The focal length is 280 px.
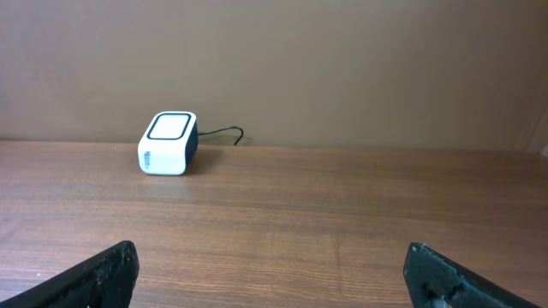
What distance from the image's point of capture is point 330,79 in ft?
1.873

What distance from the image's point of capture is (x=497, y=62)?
1.735ft

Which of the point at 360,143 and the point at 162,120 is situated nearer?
the point at 162,120

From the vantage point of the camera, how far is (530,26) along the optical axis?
49.9cm

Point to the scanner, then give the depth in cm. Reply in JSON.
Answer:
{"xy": [167, 143], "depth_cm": 49.8}

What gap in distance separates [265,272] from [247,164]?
267 millimetres

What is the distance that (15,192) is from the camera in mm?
468

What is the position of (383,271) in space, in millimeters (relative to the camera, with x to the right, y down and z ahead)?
(127, 135, 314)

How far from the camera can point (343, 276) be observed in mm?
308

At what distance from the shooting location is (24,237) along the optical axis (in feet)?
1.207

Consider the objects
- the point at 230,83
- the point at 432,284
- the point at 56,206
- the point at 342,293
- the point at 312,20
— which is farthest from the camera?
the point at 230,83

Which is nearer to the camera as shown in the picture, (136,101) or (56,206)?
(56,206)

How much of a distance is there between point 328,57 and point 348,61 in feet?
0.136

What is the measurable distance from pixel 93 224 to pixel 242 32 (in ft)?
1.387

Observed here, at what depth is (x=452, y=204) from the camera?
1.412 feet

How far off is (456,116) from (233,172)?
0.479m

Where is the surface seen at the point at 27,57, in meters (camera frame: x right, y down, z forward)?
(-0.536, -0.210, 0.606)

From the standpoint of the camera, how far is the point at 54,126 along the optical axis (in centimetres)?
67.3
